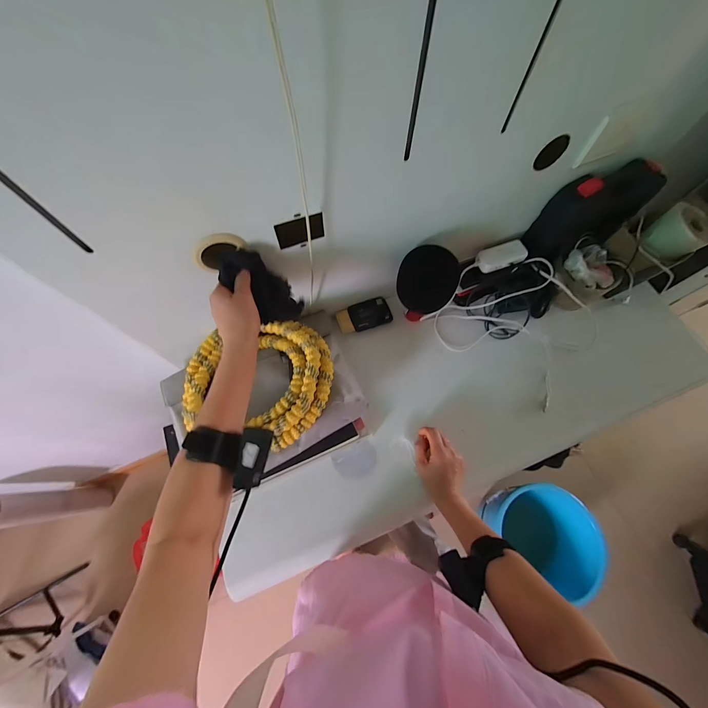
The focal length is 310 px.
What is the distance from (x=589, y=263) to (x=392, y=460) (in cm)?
58.2

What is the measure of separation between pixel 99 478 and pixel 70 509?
142mm

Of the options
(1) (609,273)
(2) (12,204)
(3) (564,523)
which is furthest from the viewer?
(3) (564,523)

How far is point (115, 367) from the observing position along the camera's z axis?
3.843 ft

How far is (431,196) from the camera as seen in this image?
2.735 feet

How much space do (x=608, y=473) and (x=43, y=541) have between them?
2.522m

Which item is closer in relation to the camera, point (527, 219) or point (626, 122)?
point (626, 122)

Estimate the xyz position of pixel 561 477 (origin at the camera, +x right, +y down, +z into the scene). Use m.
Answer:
(1.122, 0.667, 1.671)

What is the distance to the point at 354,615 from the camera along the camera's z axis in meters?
0.355

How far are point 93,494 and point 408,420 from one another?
1.377 metres

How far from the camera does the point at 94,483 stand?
4.014ft

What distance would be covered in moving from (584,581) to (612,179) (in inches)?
46.85

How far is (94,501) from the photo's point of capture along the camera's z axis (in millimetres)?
1243

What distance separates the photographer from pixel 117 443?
1.245 metres

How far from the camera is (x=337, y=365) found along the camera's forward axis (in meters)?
0.605

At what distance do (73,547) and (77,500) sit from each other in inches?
7.35

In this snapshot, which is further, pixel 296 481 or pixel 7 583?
pixel 7 583

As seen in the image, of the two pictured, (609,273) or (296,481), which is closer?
(296,481)

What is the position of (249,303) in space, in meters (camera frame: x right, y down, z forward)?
(-0.137, -0.066, 0.406)

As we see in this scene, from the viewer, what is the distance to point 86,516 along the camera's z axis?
1.242 metres

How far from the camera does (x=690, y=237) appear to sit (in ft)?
1.984

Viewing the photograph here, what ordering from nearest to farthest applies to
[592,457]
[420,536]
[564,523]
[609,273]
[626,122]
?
1. [626,122]
2. [609,273]
3. [420,536]
4. [564,523]
5. [592,457]

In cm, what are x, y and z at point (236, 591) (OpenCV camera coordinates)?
(-19.8, 40.0, 52.0)
